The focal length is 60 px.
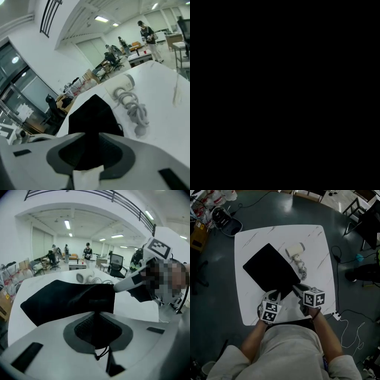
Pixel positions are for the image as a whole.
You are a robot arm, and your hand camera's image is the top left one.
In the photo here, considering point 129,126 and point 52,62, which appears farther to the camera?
point 52,62

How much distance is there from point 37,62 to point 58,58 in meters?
0.853

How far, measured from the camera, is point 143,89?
0.226 m

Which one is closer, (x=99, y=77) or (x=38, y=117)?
(x=38, y=117)

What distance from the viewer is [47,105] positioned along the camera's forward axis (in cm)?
207.4

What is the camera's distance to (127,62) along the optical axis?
3.376 meters

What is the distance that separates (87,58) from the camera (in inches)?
130.79

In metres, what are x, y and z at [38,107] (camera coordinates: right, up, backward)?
(-2.087, -0.433, -1.828)

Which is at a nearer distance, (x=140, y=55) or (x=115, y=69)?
(x=140, y=55)

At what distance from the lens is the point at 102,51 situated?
14.587 feet

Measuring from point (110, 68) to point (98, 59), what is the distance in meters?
0.996

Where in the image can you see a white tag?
(85, 179)

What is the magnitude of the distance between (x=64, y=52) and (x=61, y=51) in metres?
0.134

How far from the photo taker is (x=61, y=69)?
89.57 inches

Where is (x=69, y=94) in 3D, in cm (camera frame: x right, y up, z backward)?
(-76.4, 1.4, -183.0)

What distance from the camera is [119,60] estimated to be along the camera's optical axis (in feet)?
10.559

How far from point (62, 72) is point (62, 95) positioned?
39.33 inches

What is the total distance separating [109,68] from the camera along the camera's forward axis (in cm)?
401.0
